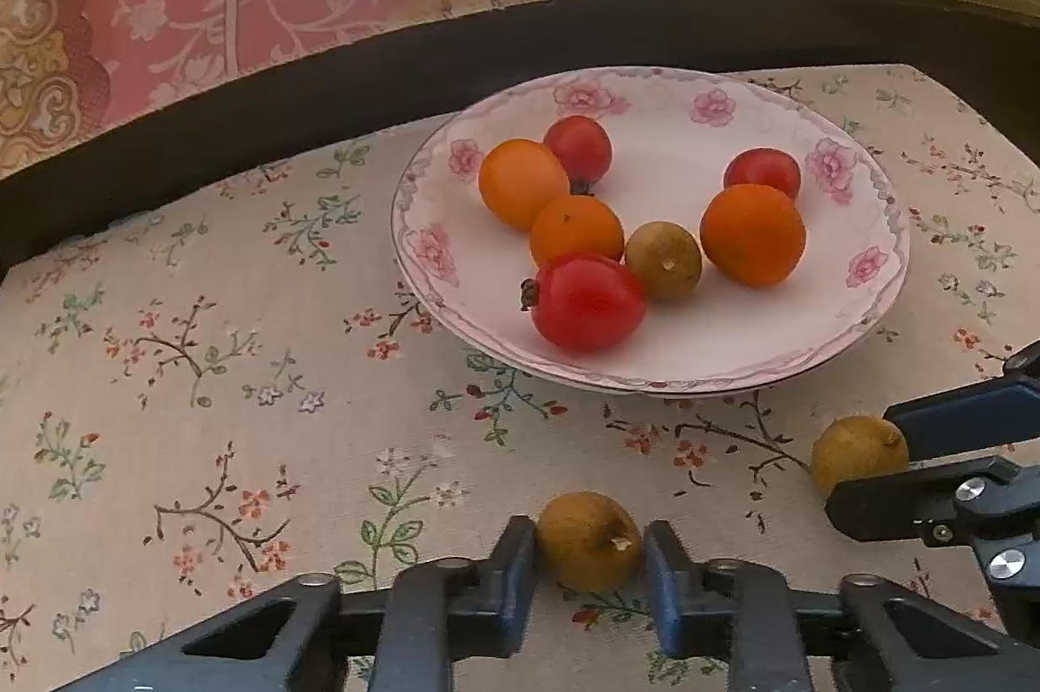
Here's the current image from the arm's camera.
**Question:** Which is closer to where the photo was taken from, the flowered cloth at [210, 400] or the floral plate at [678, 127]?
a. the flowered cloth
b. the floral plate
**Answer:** a.

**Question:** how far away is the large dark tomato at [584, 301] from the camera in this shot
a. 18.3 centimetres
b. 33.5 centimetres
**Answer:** a.

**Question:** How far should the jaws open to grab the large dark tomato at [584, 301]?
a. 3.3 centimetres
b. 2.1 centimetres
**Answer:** a.

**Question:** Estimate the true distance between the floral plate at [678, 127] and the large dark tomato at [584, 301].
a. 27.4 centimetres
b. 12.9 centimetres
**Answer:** b.

